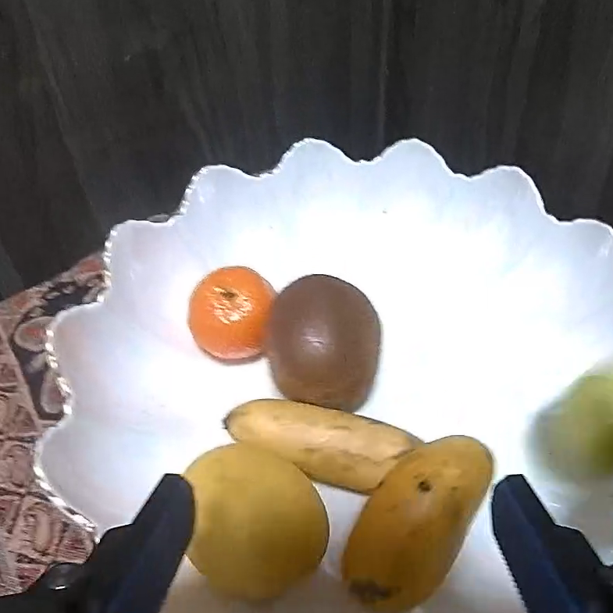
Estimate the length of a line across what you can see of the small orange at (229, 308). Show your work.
Real size: about 4.6 cm
Edges: (218, 359), (239, 266)
Size in the image = sqrt((239 - 218)^2 + (359 - 266)^2) = 95 px
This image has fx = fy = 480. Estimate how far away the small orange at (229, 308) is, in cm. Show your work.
Distance = focal length * real size / size in the image = 480 * 4.6 / 95 = 23.2 cm
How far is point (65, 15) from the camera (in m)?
0.235
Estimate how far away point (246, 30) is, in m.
0.336
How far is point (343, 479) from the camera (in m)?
0.186
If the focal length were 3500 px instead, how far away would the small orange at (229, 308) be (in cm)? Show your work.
Distance = focal length * real size / size in the image = 3500 * 4.6 / 95 = 169.5 cm
